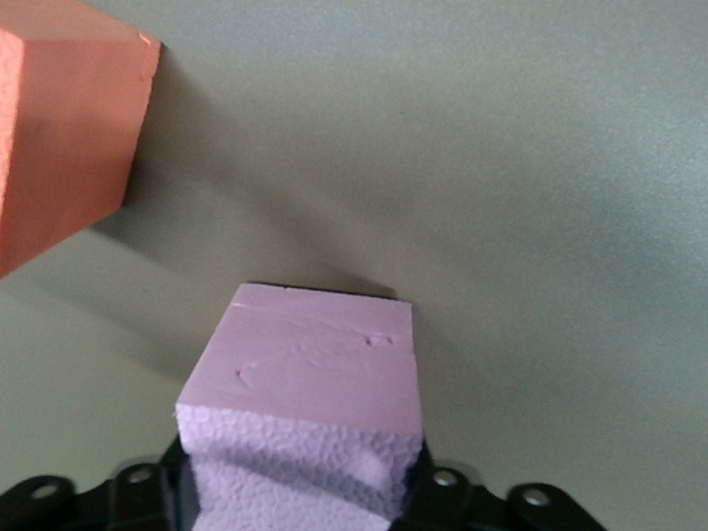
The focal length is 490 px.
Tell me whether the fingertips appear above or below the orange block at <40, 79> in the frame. below
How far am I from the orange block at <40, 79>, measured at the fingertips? 13.0 cm
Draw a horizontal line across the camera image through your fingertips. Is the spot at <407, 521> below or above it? below
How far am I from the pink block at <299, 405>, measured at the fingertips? 5.1 cm
